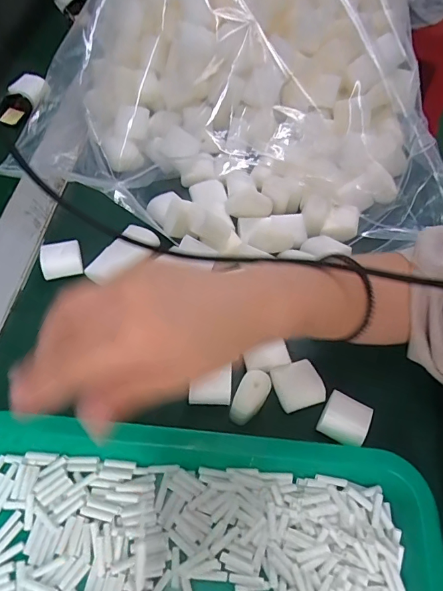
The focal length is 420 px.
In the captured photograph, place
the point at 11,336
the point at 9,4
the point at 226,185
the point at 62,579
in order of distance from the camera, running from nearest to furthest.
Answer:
the point at 62,579
the point at 11,336
the point at 226,185
the point at 9,4

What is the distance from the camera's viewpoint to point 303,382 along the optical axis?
33.7 cm

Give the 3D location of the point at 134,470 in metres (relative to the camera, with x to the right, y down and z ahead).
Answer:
(-0.062, 0.125, 0.304)

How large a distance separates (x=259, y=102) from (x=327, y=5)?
0.439ft

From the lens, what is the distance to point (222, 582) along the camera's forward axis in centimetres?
27.4

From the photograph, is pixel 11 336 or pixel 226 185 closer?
pixel 11 336

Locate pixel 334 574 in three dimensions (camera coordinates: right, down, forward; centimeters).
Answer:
(7.2, 17.9, 27.2)

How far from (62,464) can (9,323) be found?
5.39 inches

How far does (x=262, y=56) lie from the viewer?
43.1cm

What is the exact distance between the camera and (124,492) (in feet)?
0.968

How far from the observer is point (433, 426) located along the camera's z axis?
0.383 meters

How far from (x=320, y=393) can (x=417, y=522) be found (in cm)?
10.4

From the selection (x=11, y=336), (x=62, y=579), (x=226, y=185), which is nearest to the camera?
(x=62, y=579)

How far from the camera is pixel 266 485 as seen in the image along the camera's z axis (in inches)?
11.75

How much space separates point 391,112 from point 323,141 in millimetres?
99

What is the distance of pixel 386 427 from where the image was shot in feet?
1.286

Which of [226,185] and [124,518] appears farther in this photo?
[226,185]

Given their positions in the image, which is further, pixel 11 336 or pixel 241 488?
pixel 11 336

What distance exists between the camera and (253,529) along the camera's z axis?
0.282 metres

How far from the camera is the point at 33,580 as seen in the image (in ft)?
0.867

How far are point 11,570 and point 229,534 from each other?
0.460 ft

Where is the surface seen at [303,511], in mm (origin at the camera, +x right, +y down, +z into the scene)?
(56, 146, 288)

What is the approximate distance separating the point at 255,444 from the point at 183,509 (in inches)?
2.59
